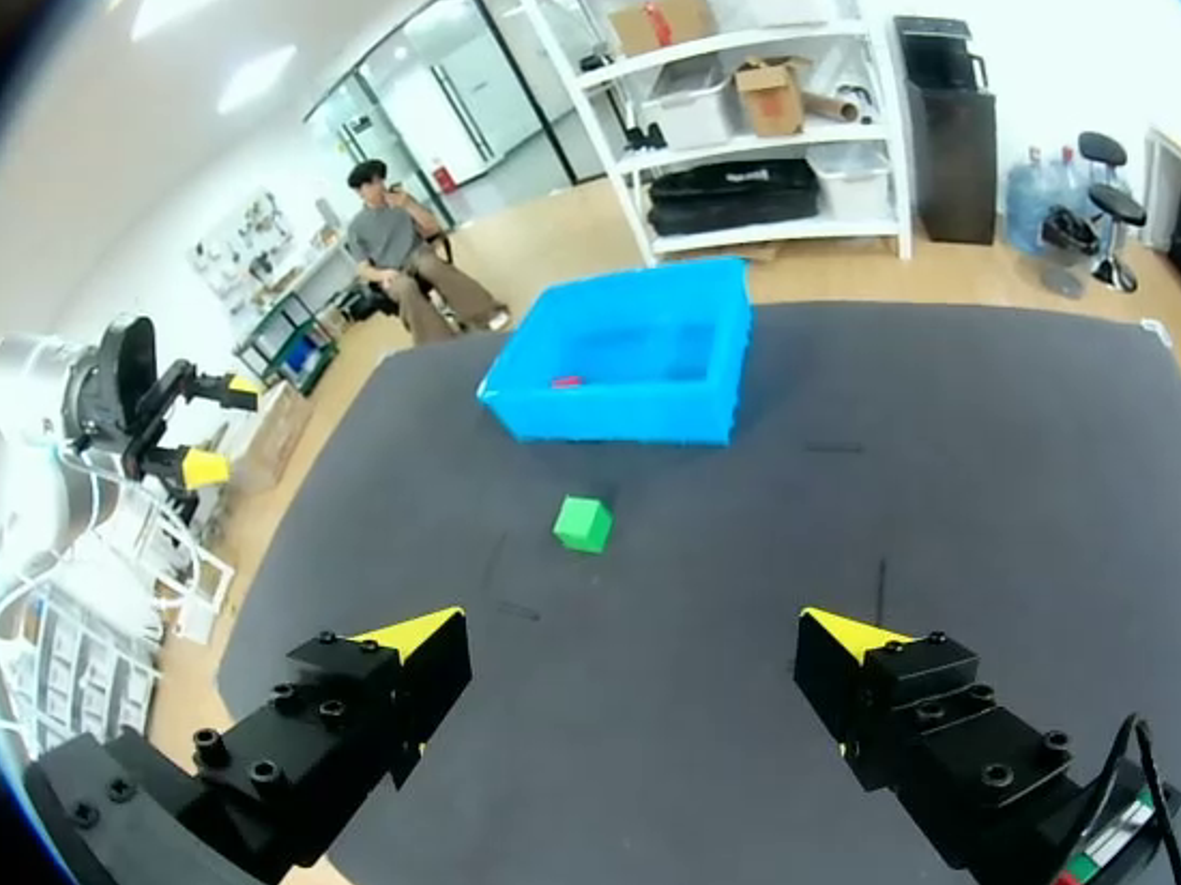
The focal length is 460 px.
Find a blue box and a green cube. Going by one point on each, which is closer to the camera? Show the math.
Blue box: pixel (610, 415), depth ~ 36.7 cm
Green cube: pixel (582, 523), depth ~ 32.9 cm
Depths: 32.9 < 36.7
Answer: green cube
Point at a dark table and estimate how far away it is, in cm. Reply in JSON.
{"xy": [952, 499], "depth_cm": 26.5}
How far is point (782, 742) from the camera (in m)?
0.220
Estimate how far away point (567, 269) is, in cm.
223.3
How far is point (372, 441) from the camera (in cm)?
56.5
